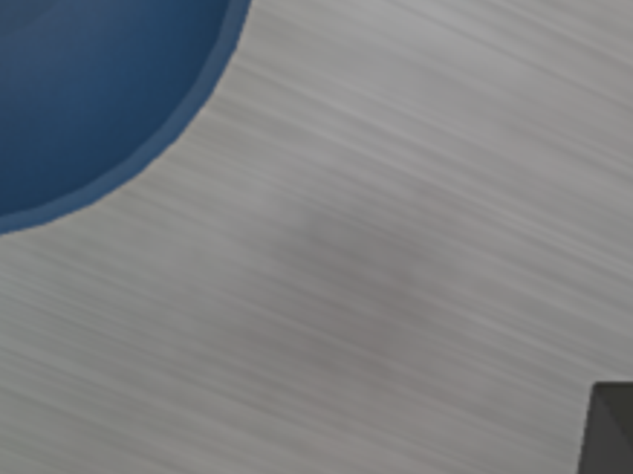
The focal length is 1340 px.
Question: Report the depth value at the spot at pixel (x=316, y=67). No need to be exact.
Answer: 0.23 m

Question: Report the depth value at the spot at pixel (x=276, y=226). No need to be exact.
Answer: 0.24 m

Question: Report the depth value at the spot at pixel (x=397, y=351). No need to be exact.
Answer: 0.25 m

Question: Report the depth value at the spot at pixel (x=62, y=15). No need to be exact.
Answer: 0.21 m

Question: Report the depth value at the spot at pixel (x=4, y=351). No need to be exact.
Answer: 0.24 m

